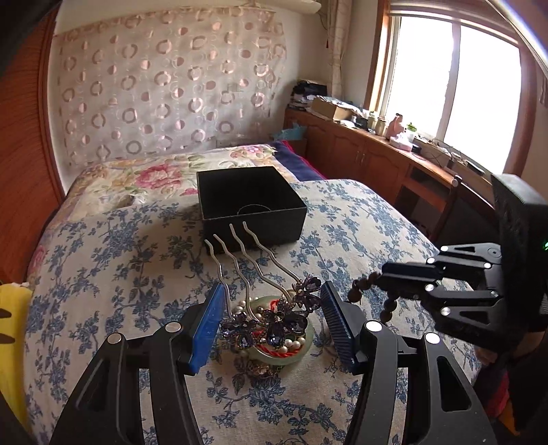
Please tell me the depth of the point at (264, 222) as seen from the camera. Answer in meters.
Roughly 0.246 m.
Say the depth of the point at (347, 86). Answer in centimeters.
Maybe 167.1 cm.
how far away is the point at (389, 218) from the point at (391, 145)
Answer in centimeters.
Around 115.2 cm.
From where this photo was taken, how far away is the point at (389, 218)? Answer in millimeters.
376 mm from the camera.
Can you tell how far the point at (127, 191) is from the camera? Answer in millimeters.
The camera is 850 mm from the point at (127, 191).
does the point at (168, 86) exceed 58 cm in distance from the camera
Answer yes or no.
yes
